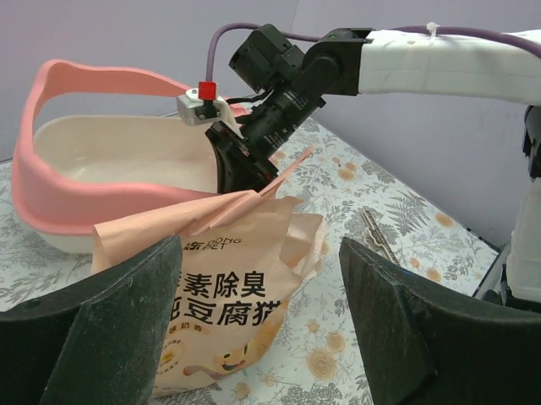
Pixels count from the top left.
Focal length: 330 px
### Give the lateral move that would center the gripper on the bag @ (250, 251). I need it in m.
Approximately 0.011 meters left.

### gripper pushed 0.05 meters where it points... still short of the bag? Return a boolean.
true

